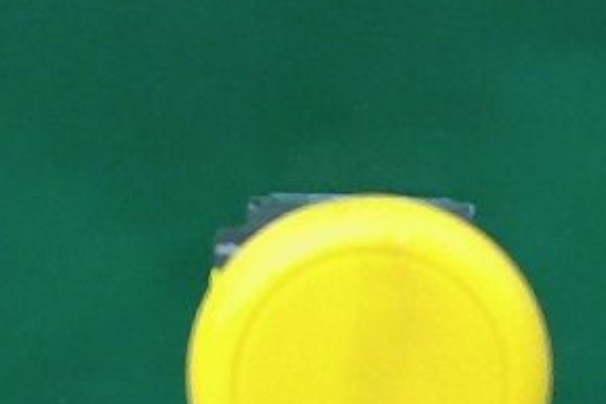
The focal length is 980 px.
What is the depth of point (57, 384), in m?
0.173
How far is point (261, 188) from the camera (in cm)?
17.1
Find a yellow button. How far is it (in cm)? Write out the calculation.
Pixel: (373, 356)
Endpoints: (188, 373), (550, 373)
Apparent span = 550 − 188 = 362 px
Actual span ≈ 5.1 cm
Depth = focal length × actual span ÷ apparent span = 980 × 5.1 ÷ 362 = 13.8 cm
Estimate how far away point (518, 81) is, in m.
0.170
